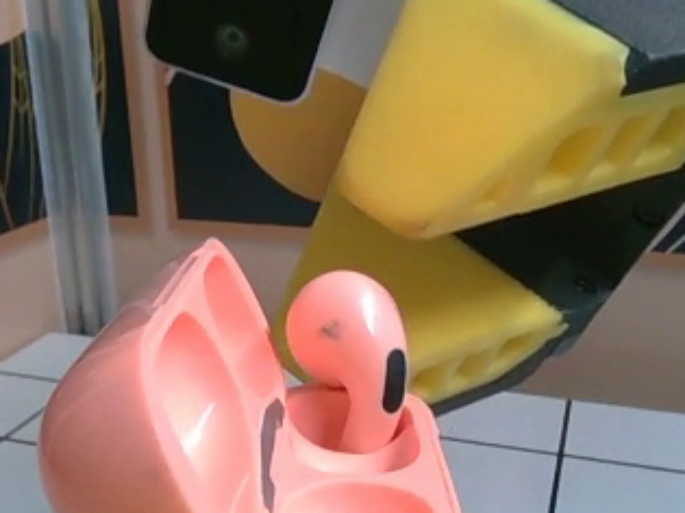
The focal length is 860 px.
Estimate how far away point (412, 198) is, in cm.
11.5
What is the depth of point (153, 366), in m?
0.076
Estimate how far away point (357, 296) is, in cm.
9.7
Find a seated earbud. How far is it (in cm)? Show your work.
Pixel: (351, 342)
Opposite edges: (316, 279), (397, 423)
Apparent span = √((397 - 316)² + (423 - 279)²) = 165 px
Physical span ≈ 1.9 cm
Distance from the camera = focal length × physical span / apparent span = 860 × 1.9 / 165 = 9.9 cm
